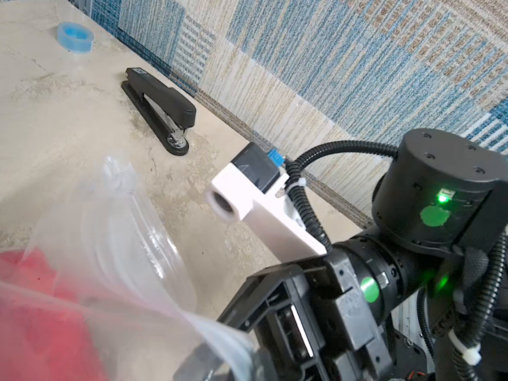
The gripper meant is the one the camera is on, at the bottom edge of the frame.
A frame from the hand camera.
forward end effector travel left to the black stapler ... 38 cm.
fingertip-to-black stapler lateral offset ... Left by 13 cm.
